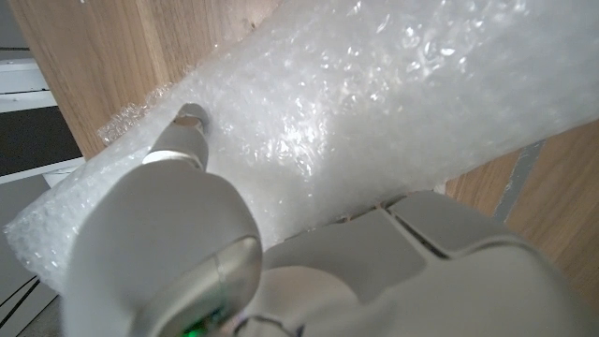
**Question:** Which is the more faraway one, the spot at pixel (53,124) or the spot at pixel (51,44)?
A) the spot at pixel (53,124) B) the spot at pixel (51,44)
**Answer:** A

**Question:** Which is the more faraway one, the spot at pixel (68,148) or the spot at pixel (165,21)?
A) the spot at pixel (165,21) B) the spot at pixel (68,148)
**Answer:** B

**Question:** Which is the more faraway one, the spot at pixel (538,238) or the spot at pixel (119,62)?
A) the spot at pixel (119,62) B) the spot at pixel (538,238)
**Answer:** B

